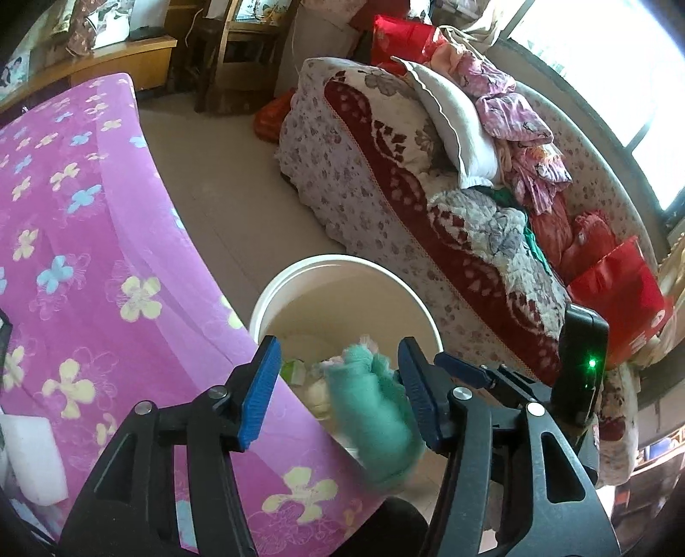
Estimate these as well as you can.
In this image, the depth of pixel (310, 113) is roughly 26.9 inches.
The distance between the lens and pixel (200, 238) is 27.5 inches.
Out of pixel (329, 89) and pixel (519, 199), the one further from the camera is pixel (519, 199).
